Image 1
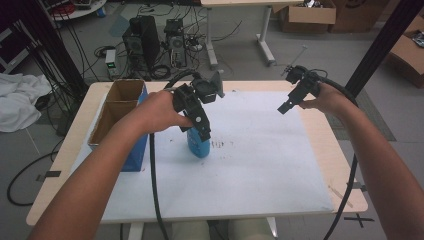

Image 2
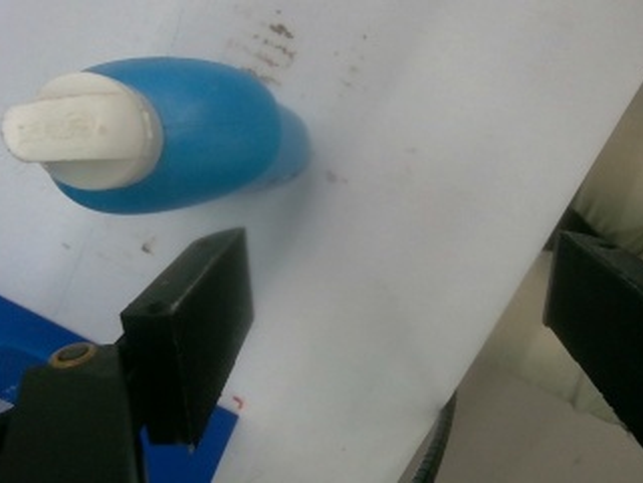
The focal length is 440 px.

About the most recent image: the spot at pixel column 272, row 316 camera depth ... 330 millimeters.
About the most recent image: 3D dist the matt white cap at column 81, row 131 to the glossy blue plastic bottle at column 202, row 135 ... 38 millimeters.
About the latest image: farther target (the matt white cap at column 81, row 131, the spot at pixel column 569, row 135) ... The spot at pixel column 569, row 135.
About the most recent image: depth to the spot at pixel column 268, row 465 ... 350 millimeters.
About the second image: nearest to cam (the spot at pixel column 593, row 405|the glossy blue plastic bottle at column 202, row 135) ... The glossy blue plastic bottle at column 202, row 135.
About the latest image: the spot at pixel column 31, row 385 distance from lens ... 66 millimeters.
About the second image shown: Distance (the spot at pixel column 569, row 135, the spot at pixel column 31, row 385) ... 335 millimeters.
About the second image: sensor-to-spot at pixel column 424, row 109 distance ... 301 millimeters.
